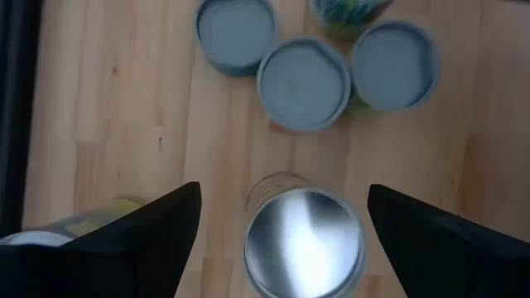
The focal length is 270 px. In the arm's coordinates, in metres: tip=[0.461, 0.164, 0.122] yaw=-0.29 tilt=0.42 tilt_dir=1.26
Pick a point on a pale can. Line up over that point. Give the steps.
Pale can: pixel (304, 241)
Spot straight below the gripper: (286, 193)
Gap right in the image ≈ 0.009 m
Gap up in the image ≈ -0.024 m
Image right, in the arm's axes = (cos(yaw), sin(yaw)) = (cos(-0.29), sin(-0.29)) = (0.958, -0.286)
Image up, in the arm's axes = (-sin(yaw), cos(yaw)) = (0.286, 0.958)
Move = gap right × image right + gap up × image up = 0.009 × (0.958, -0.286) + (-0.024) × (0.286, 0.958) = (0.002, -0.026) m
Target = tip + move = (0.461, 0.164) + (0.002, -0.026) = (0.463, 0.138) m
Distance to move = √(0.002² + (-0.026)²) = 0.026 m
Lined up to begin with (within 0.02 m)? 0.026 ≥ 0.02, so no
